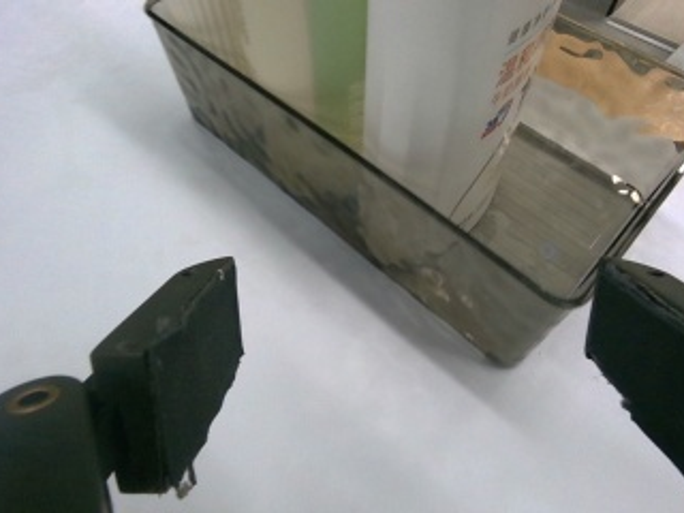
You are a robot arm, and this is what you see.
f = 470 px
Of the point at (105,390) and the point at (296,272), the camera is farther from the point at (296,272).
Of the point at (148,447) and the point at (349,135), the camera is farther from the point at (349,135).
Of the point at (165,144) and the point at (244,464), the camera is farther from the point at (165,144).
